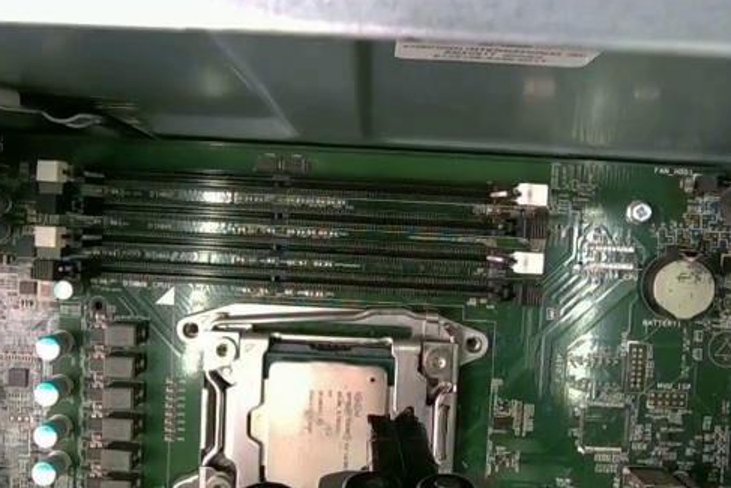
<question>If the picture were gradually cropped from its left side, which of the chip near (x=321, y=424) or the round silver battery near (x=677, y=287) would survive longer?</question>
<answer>the round silver battery</answer>
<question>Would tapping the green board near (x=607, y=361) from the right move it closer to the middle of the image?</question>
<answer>yes</answer>
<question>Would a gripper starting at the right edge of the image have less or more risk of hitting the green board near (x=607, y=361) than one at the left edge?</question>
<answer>more</answer>
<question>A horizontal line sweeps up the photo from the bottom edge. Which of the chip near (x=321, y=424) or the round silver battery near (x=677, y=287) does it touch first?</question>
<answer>the chip</answer>
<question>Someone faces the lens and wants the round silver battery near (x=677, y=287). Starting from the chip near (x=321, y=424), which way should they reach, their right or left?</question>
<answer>left</answer>
